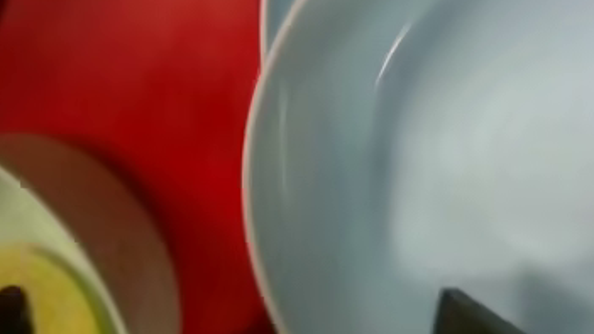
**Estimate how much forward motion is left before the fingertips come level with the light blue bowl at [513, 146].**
Something like 1.4 in.

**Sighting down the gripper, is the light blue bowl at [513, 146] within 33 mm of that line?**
no

